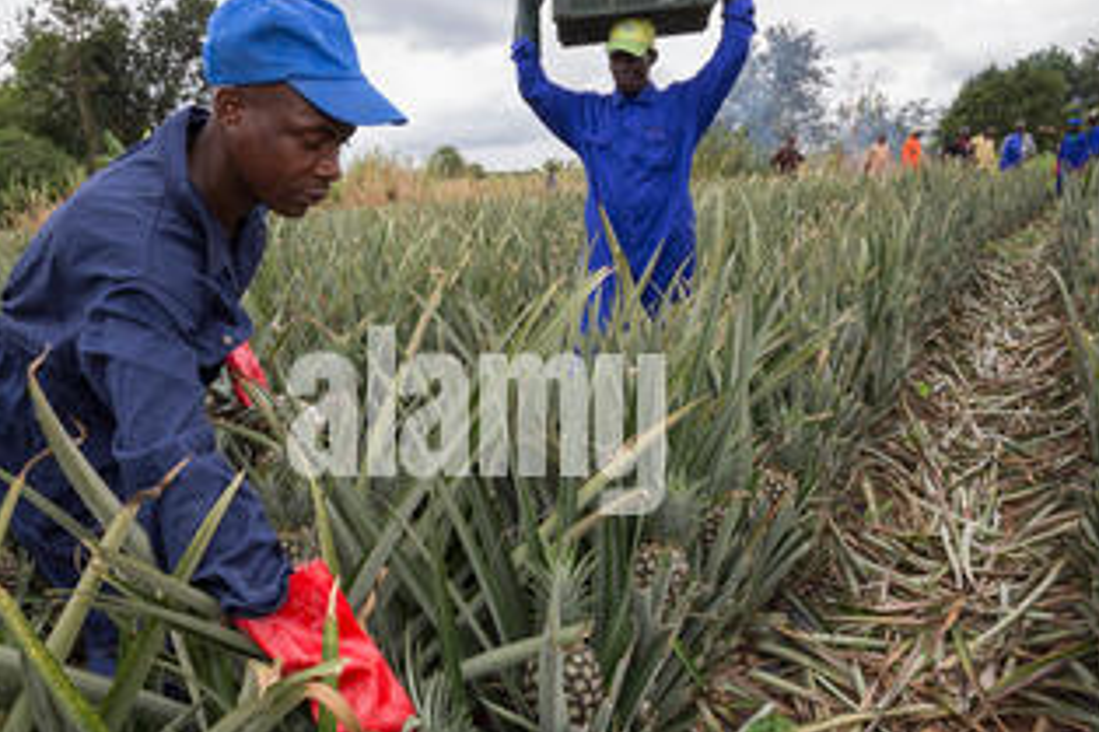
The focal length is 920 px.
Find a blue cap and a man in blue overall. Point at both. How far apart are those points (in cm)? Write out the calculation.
Blue cap: at (292, 54), depth ≈ 119.9 cm
Man in blue overall: at (187, 327), depth ≈ 119.4 cm
Gap across the image ≈ 38.1 cm
Depth gap = 119.9 - 119.4 = 0.5 cm
Total distance = √(gap across the image² + depth gap²) = √(38.1² + 0.5²) = 38.1 cm
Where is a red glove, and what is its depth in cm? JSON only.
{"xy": [355, 660], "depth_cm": 101.3}
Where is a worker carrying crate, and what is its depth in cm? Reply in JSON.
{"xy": [635, 106], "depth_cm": 300.8}
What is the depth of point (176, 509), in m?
1.03
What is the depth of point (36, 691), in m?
0.88
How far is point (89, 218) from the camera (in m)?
1.20
